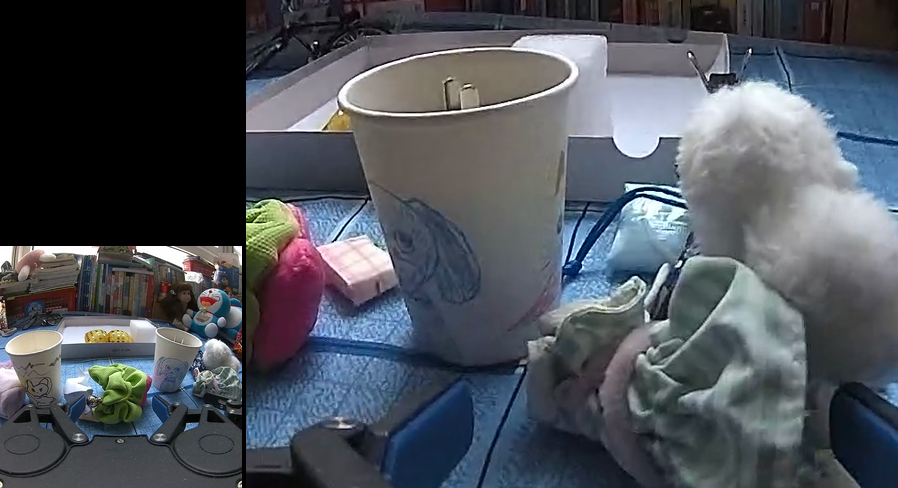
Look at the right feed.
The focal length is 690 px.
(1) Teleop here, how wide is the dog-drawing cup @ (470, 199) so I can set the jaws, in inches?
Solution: 2.3 inches
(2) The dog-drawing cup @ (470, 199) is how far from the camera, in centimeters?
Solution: Depth: 18.5 centimeters.
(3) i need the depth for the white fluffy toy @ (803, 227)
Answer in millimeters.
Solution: The camera is 150 millimeters from the white fluffy toy @ (803, 227).
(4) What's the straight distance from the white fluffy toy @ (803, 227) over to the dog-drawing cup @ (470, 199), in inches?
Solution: Roughly 3.6 inches.
